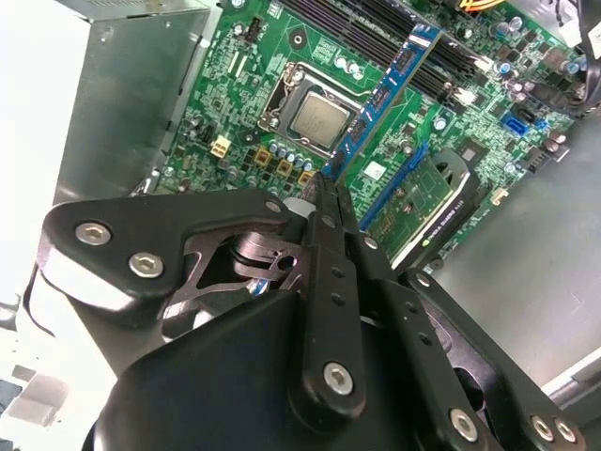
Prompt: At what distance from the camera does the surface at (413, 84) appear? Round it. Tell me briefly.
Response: Depth: 10 inches.

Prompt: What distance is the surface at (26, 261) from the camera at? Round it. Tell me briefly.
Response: 6 inches from the camera.

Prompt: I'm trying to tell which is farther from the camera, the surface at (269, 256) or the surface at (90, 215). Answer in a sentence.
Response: I'd go with the surface at (269, 256).

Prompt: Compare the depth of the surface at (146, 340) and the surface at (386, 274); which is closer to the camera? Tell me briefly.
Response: The surface at (146, 340), I think.

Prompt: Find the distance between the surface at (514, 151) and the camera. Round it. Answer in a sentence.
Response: Its depth is about 11 inches.

